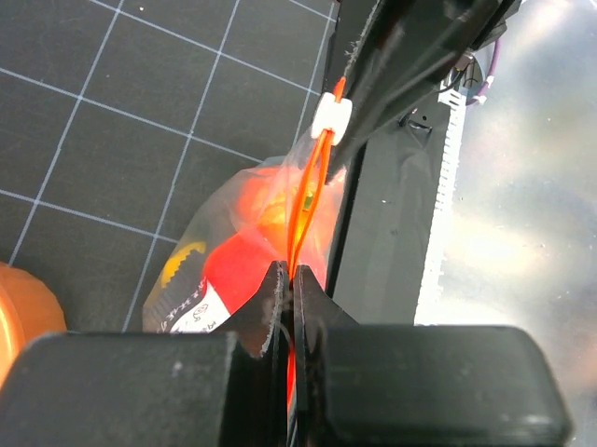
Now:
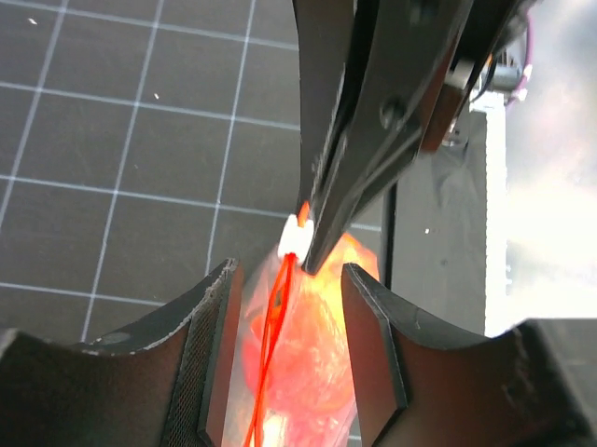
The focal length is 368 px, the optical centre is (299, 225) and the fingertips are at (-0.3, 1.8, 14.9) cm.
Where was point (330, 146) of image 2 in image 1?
[369, 33]
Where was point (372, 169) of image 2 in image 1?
[409, 76]
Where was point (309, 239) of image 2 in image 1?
[347, 118]
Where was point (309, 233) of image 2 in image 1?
[346, 111]
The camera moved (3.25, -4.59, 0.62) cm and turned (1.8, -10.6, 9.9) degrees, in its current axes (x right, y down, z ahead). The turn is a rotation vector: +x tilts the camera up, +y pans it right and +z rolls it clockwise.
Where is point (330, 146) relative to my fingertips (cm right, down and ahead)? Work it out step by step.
In image 1: (369, 33)
Lens distortion: small
Corrected for the turn = (369, 33) rotated by (-1.8, 10.6, -9.9) degrees = (406, 24)
Shift in y = 24 - 146 = -122 px
Pixels from centre = 24 - 225 = -201 px
Depth = (focal length × move down - pixels from centre × move ahead) / shift = (368 × (-4.59) - (-201) × 0.62) / (-122) = (-1689.12 - (-124.62)) / (-122) = -1564.5 / (-122) = 12.8 cm
Right of the camera = (x - centre x) × depth / focal length = (330 - 299) × 12.8 / 368 = 1.1 cm
Down from the camera = (y - centre y) × depth / focal length = (146 - 225) × 12.8 / 368 = -2.7 cm
Offset = (right, down, depth) - fingertips = (1.1, -2.7, 12.8) - (-0.3, 1.8, 14.9) = (1.4, -4.5, -2.1) cm
Is that point where the fingertips would close? no
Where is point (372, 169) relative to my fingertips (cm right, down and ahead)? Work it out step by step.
In image 1: (409, 76)
Lens distortion: small
Corrected for the turn = (409, 76) rotated by (-1.8, 10.6, -9.9) degrees = (457, 56)
Shift in y = 56 - 169 = -113 px
Pixels from centre = 56 - 225 = -169 px
Depth = (focal length × move down - pixels from centre × move ahead) / shift = (368 × (-4.59) - (-169) × 0.62) / (-113) = (-1689.12 - (-104.78)) / (-113) = -1584.34 / (-113) = 14.0 cm
Right of the camera = (x - centre x) × depth / focal length = (372 - 299) × 14.0 / 368 = 2.8 cm
Down from the camera = (y - centre y) × depth / focal length = (169 - 225) × 14.0 / 368 = -2.1 cm
Offset = (right, down, depth) - fingertips = (2.8, -2.1, 14.0) - (-0.3, 1.8, 14.9) = (3.1, -3.9, -0.9) cm
Is that point where the fingertips would close? no
